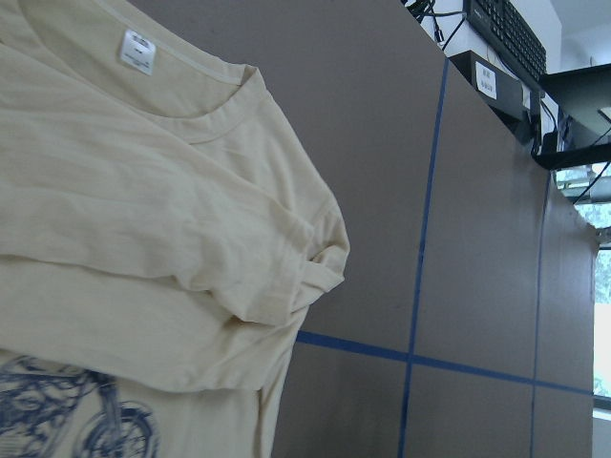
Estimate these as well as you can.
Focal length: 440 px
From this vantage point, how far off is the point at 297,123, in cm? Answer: 39.1 cm.
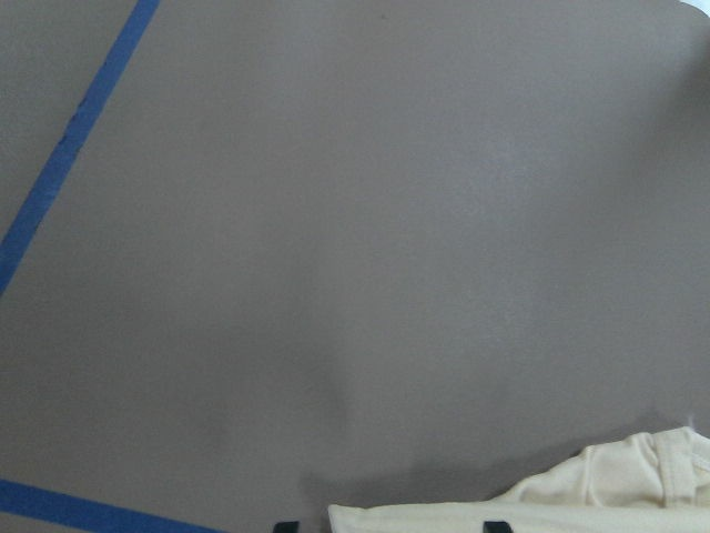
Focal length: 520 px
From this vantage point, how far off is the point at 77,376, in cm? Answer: 20.2 cm.
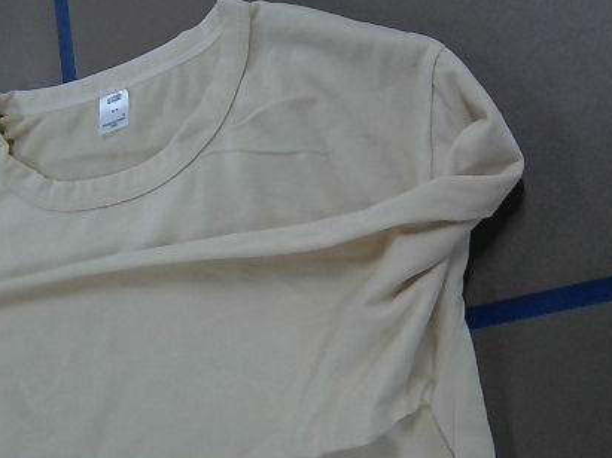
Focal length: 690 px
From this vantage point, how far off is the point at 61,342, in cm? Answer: 39.4 cm.
